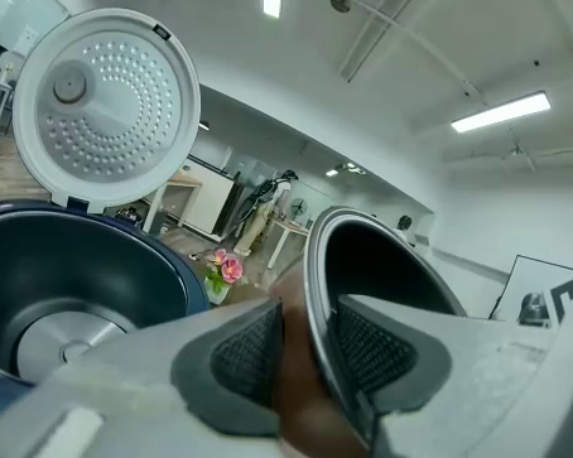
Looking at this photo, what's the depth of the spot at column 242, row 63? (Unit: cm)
235 cm
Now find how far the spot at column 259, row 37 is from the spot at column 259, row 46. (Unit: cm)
18 cm
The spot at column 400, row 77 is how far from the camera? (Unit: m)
1.94 m
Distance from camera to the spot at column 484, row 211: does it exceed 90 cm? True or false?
true
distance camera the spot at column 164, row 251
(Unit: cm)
24 cm
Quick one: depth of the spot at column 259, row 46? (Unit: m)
2.27 m
